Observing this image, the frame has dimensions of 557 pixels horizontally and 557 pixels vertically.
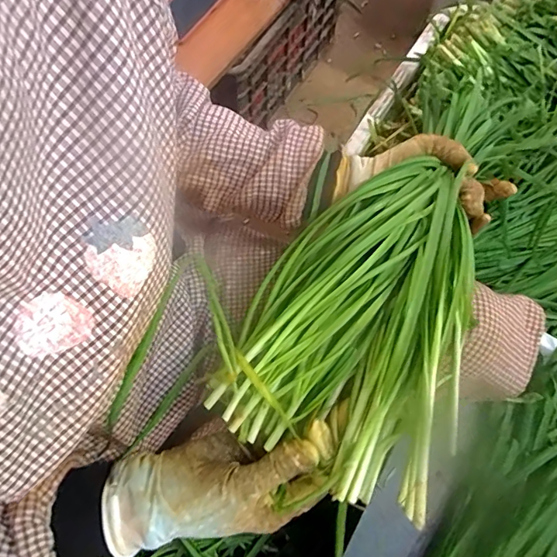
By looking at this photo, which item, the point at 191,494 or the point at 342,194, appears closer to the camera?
the point at 191,494

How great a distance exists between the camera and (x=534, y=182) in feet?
1.907

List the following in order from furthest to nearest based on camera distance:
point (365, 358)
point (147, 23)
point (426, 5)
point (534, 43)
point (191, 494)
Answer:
point (426, 5)
point (534, 43)
point (365, 358)
point (191, 494)
point (147, 23)

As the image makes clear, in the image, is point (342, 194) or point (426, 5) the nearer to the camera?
point (342, 194)

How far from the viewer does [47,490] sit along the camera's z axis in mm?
303

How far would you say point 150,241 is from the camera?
0.834 feet

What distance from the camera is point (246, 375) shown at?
32.5 centimetres

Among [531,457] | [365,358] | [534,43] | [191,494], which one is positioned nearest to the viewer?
[191,494]

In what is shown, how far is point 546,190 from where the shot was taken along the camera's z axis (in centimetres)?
57.3

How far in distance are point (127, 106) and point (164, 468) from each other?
0.807 feet

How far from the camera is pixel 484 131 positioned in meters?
0.468

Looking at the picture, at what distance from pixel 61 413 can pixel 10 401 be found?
3.5 centimetres

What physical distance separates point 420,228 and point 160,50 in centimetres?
23.6

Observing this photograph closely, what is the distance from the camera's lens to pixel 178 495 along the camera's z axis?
308 mm

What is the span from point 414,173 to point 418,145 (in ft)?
0.113

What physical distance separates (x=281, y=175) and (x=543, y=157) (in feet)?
1.269

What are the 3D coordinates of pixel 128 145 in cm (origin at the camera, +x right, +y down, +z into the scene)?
(-7.4, -6.6, 22.2)

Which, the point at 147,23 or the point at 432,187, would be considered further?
the point at 432,187

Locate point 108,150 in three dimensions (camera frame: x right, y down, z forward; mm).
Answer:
(-84, -63, 222)

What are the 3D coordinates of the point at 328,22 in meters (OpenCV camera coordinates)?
(0.122, -0.625, 1.098)

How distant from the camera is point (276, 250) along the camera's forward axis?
18.17 inches

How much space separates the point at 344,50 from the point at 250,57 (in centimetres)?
50.9

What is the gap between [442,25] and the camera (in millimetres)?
704
